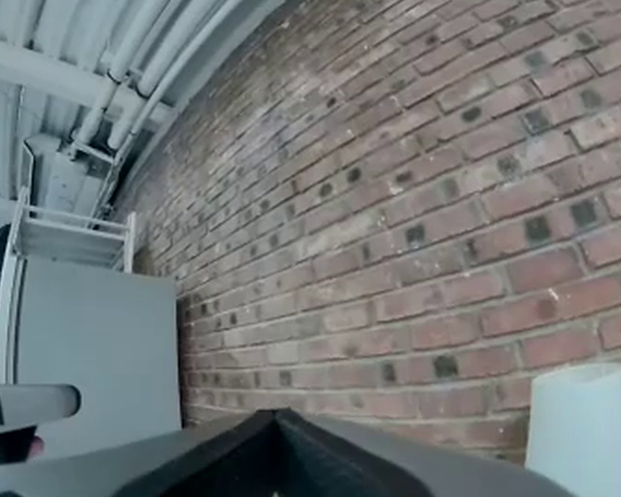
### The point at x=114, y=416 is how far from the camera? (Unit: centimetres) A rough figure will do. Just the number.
59

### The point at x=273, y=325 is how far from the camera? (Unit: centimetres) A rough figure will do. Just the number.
68

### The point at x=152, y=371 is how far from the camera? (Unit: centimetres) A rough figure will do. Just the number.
74

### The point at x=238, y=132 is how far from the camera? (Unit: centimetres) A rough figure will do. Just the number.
97

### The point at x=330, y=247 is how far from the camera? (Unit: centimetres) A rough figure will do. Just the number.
62

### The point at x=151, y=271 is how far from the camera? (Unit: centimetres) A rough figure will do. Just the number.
126

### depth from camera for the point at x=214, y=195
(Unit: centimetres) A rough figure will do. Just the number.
99

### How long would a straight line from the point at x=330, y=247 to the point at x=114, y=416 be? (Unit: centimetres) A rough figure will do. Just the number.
76

